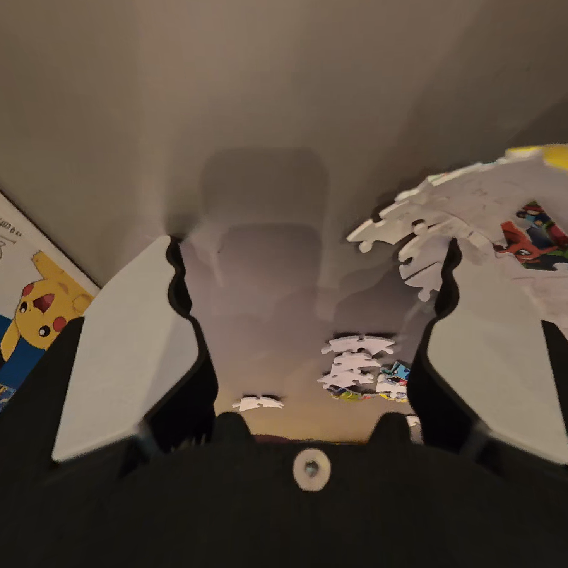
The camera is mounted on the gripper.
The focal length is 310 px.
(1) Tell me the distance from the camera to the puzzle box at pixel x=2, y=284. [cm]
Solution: around 12.5 cm
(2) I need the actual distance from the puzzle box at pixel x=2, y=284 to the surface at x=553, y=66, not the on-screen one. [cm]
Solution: around 19.5 cm
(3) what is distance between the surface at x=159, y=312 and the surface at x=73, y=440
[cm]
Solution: around 3.2 cm
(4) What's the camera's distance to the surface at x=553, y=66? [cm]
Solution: around 7.5 cm
